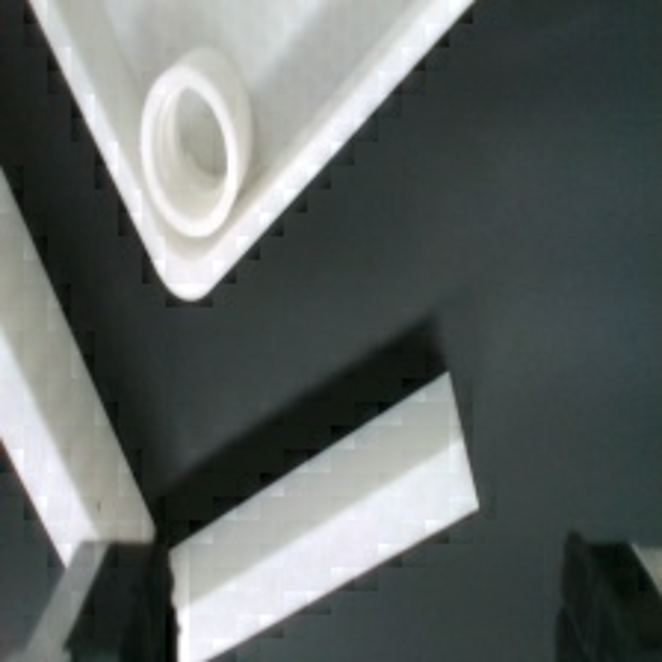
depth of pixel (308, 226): 19.4 centimeters
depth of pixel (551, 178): 18.5 centimeters
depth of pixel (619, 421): 21.1 centimeters
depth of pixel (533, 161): 18.4 centimeters
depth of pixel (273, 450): 22.2 centimeters
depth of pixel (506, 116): 18.0 centimeters
